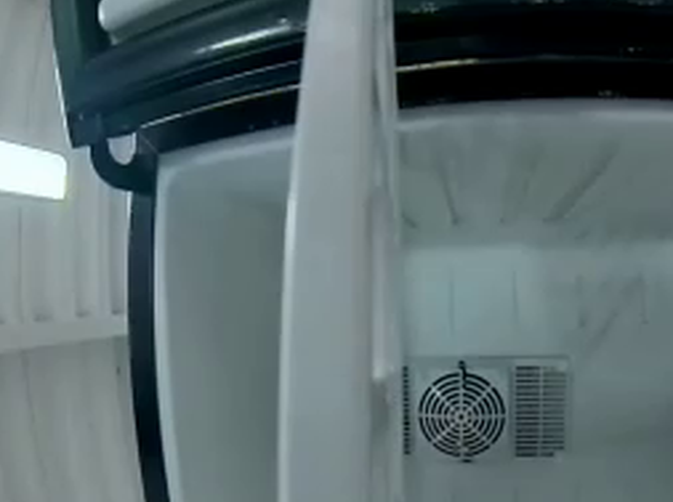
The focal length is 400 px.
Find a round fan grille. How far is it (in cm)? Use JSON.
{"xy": [461, 413], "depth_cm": 25.4}
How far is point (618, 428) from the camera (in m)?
0.24
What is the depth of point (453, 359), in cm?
25.6
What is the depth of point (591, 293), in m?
0.24
